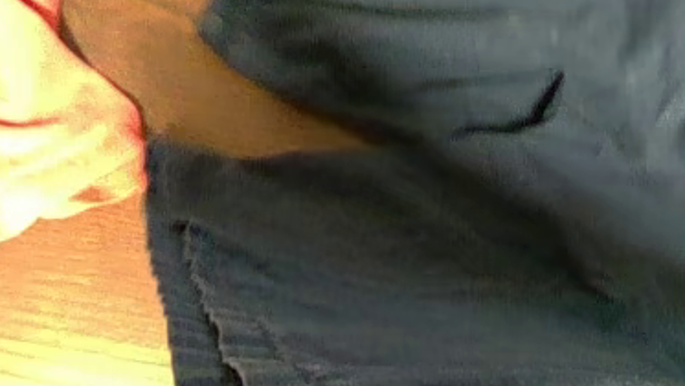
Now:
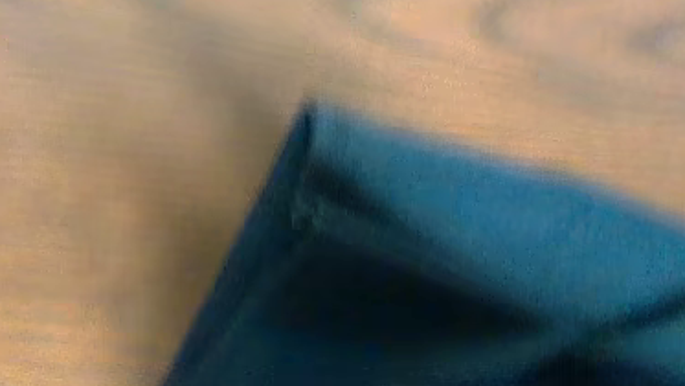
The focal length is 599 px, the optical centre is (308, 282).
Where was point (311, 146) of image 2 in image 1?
out of view
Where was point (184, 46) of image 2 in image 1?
out of view
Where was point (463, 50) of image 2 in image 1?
out of view
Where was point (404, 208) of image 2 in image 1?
out of view
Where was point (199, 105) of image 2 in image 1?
out of view
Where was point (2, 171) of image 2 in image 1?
out of view
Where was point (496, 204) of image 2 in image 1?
out of view
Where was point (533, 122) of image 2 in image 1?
out of view
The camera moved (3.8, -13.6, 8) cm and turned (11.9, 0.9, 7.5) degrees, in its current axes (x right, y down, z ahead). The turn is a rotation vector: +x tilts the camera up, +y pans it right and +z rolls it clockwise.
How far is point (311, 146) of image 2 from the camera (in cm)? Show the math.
Same point in image 1: out of view, so can't triangulate
Depth by eye ≈ 30.1 cm
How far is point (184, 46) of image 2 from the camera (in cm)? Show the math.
Same point in image 1: out of view, so can't triangulate
Depth by eye ≈ 30.5 cm
